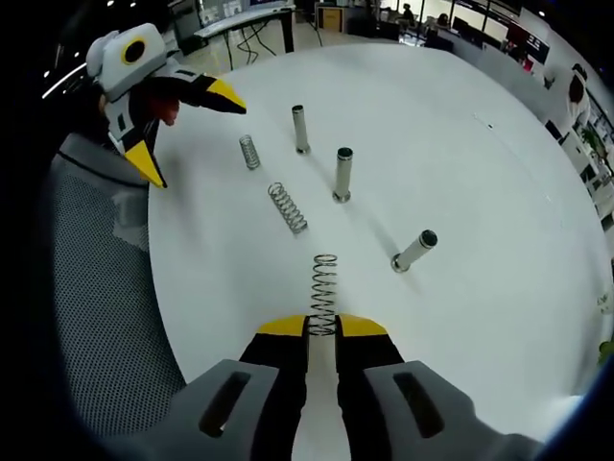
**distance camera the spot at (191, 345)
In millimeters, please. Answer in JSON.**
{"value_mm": 136}

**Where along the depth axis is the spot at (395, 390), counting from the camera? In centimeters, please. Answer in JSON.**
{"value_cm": 4.2}

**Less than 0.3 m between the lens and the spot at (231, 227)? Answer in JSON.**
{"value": true}

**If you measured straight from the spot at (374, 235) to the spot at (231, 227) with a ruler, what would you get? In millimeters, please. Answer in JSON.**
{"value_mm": 133}

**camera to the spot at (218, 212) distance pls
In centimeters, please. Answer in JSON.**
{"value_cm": 19.3}

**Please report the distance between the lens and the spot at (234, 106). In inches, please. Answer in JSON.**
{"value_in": 6.2}

